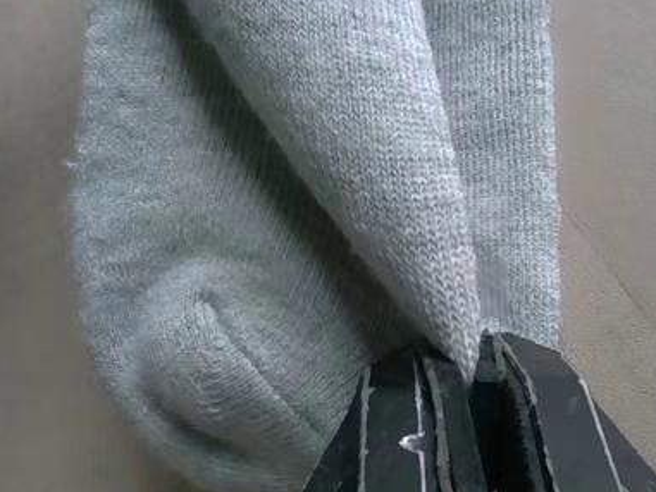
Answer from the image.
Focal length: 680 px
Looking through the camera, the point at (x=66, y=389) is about 162 millimetres away.
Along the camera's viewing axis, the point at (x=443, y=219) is 87 millimetres out.
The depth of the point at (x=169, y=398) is 98 millimetres.
